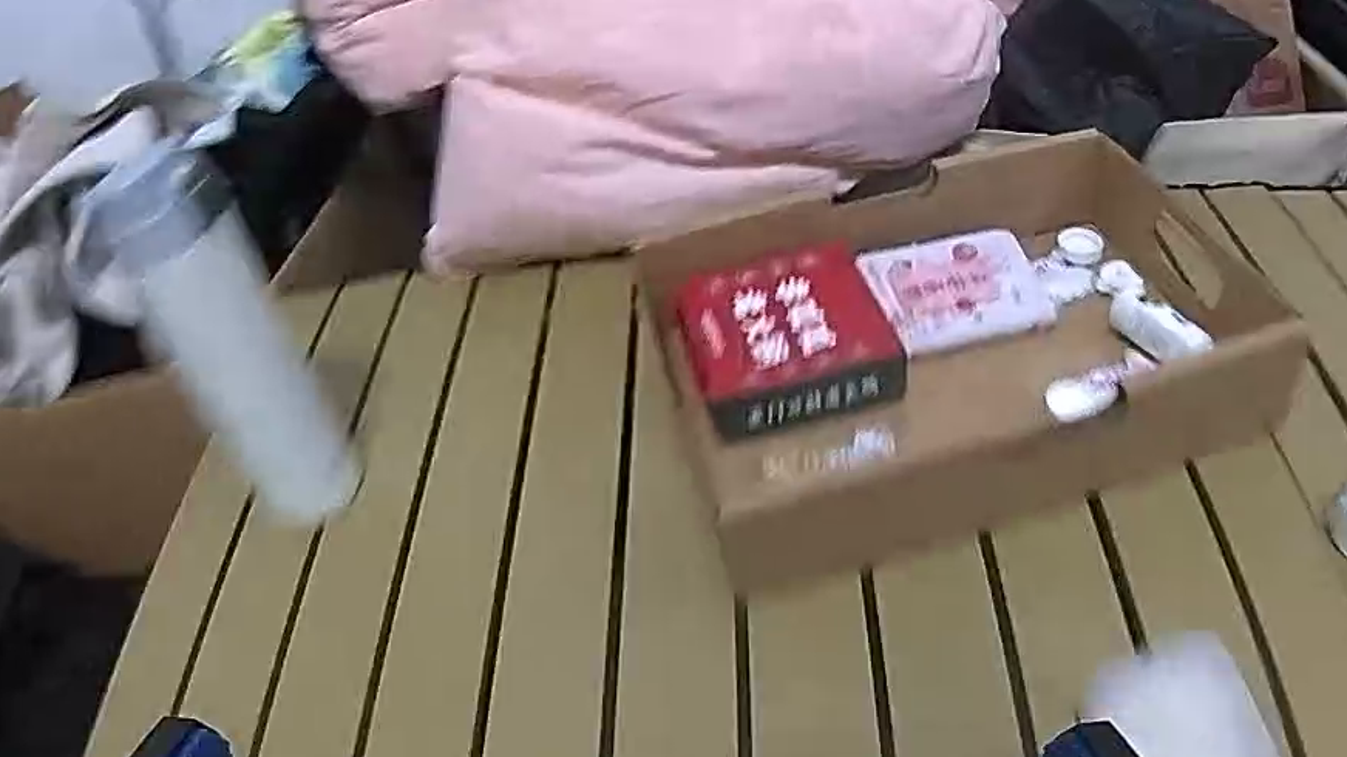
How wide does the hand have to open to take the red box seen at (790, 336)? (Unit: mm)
About 107 millimetres
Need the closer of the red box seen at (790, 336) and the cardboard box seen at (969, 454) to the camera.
The cardboard box
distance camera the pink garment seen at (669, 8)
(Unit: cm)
About 52.7 centimetres
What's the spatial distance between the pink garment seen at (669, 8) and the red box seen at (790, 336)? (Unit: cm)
About 21.6 centimetres
